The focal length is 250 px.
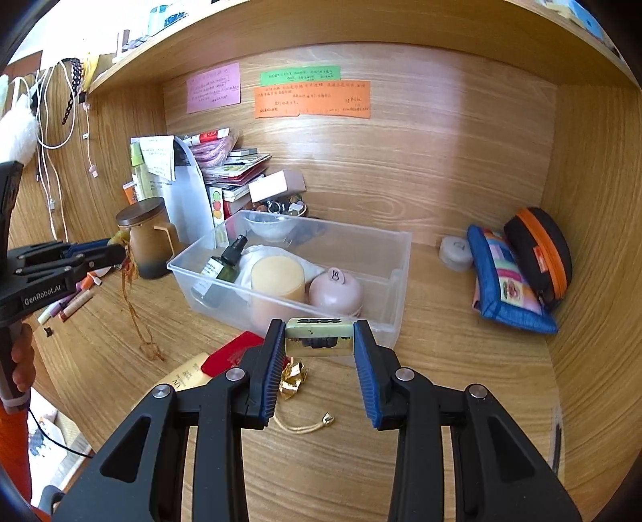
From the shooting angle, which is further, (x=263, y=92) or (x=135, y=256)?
(x=263, y=92)

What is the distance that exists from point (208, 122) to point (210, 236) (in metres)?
0.295

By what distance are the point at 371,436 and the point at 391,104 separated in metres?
0.425

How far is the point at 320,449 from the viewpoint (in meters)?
0.166

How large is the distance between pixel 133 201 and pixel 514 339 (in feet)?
2.342

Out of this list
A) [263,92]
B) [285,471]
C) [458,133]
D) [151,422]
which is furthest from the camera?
[263,92]

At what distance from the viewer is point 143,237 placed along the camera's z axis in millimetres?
303

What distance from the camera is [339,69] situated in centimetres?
29.8

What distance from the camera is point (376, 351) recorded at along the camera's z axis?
88 mm

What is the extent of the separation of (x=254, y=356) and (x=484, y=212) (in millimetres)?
422

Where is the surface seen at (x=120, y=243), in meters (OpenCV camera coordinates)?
(-0.189, -0.022, 0.183)

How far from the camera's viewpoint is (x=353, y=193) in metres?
0.419

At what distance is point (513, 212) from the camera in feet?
1.051

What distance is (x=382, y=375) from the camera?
0.243ft

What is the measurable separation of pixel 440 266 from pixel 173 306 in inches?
16.30

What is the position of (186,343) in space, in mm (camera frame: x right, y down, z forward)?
(-154, 90, 254)

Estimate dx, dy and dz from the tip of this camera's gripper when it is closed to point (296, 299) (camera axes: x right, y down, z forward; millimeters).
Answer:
(-21, -6, 107)

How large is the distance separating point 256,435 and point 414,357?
0.176m

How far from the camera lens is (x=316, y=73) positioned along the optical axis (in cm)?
31.3

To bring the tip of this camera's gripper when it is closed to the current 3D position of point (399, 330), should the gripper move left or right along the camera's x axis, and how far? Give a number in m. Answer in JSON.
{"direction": "right", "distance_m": 0.061}

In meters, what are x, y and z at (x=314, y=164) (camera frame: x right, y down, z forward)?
(-0.005, -0.181, 0.413)

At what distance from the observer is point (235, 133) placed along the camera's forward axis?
1.280 ft

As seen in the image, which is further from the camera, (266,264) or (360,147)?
(360,147)

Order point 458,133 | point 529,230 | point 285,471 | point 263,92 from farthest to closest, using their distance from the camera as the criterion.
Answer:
point 263,92
point 458,133
point 529,230
point 285,471

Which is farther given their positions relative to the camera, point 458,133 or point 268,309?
point 458,133

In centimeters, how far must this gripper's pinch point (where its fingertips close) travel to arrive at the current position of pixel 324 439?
11.8

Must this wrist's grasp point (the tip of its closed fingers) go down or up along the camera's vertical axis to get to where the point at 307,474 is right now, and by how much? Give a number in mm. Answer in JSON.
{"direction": "down", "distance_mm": 129}
